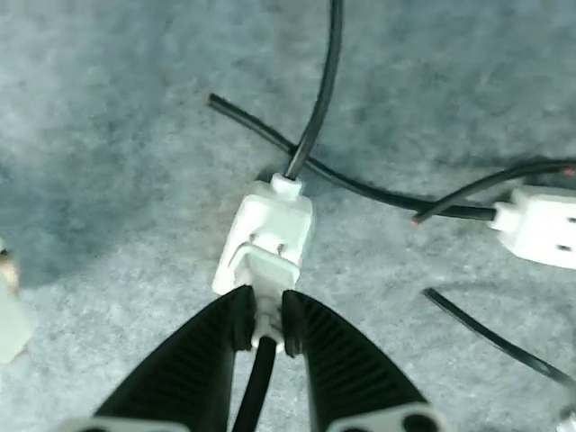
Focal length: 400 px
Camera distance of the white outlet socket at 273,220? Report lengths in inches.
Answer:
The camera is 5.7 in from the white outlet socket at 273,220.
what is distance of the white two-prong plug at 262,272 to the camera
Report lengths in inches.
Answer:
Around 5.3 in.
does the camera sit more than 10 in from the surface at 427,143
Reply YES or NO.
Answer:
NO
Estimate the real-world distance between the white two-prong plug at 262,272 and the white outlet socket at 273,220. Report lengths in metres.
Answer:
Looks like 0.020 m.
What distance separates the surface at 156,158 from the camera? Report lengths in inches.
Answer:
Roughly 6.4 in.
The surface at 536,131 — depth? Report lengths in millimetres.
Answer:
163 mm from the camera.
